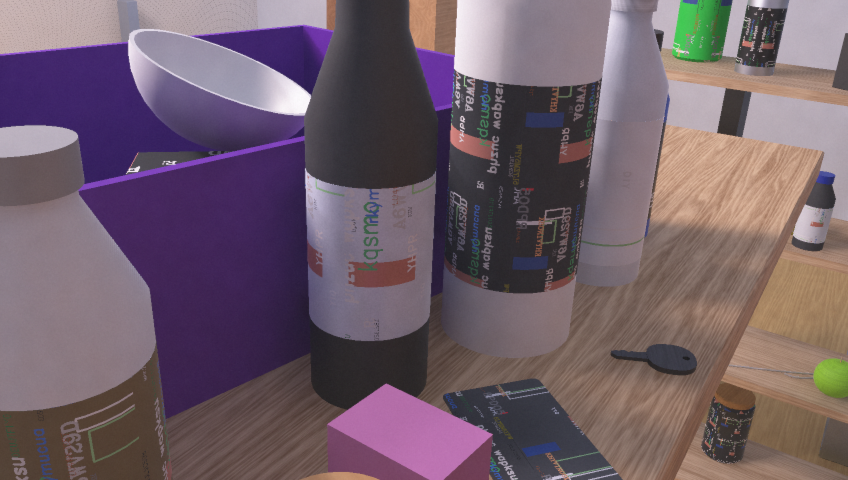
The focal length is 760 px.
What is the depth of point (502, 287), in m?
0.404
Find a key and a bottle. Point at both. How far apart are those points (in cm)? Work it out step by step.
Key: pixel (662, 358), depth ≈ 42.0 cm
Bottle: pixel (623, 147), depth ≈ 46.6 cm
Offset in the image plane ≈ 12.2 cm
Depth offset = 46.6 - 42.0 = 4.6 cm
Straight-line distance = sqrt(offset in the image plane^2 + depth offset^2) = sqrt(12.2^2 + 4.6^2) = 13.0 cm
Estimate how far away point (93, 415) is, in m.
0.214
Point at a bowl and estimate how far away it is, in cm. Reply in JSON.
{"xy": [221, 77], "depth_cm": 55.0}
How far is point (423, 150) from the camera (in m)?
0.330
